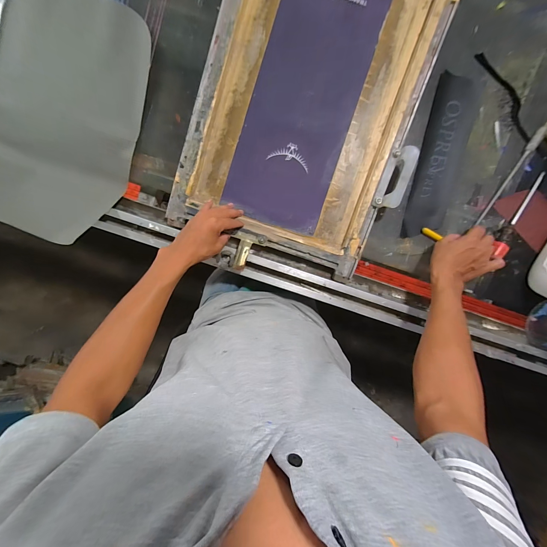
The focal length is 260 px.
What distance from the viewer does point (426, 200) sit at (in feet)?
1.782

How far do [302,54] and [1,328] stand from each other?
6.334 ft

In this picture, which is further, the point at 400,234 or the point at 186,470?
the point at 400,234

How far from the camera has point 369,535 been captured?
0.161 meters

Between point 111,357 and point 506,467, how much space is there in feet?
7.922

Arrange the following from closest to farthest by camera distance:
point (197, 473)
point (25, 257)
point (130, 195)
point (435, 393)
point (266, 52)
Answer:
1. point (197, 473)
2. point (435, 393)
3. point (266, 52)
4. point (130, 195)
5. point (25, 257)

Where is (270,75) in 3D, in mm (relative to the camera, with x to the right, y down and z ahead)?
(-6, -399, 514)

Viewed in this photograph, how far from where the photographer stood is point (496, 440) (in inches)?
65.64

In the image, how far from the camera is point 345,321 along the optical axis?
5.652 ft

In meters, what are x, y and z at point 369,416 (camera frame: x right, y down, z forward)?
(0.103, 0.153, 0.274)

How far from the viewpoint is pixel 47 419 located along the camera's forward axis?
254 mm

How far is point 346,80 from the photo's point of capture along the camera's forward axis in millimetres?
519

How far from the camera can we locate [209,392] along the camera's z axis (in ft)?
0.868

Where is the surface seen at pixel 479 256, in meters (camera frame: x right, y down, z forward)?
(0.384, -0.032, 0.477)

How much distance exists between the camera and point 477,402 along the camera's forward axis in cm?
34.6

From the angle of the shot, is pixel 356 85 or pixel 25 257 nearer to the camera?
pixel 356 85

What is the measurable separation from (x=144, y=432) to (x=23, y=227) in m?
0.493

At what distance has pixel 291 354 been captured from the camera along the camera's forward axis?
1.082 ft

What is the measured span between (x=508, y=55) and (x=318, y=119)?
37.7 centimetres

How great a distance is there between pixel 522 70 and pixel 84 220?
0.906 m

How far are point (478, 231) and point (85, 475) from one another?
2.170 ft

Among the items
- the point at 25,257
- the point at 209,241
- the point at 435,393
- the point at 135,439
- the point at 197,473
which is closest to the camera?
the point at 197,473
